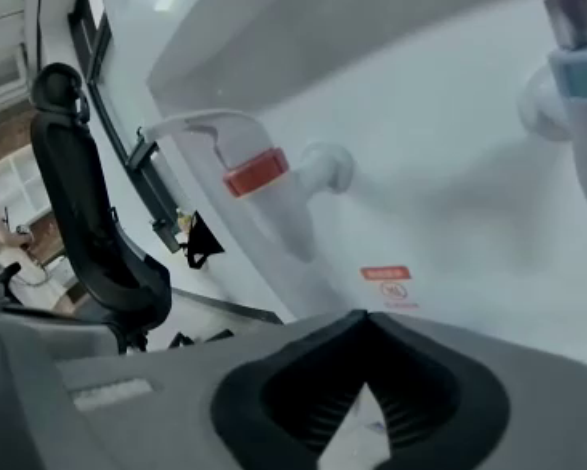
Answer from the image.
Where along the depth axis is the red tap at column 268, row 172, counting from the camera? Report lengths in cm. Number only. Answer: 8.5
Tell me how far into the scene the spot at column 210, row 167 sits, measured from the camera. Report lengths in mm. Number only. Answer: 143
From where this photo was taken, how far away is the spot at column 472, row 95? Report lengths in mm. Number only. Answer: 61
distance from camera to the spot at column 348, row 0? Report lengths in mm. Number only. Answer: 63
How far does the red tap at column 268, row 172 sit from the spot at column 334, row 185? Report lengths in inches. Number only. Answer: 1.8
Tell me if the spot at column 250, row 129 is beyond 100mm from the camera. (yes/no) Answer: No
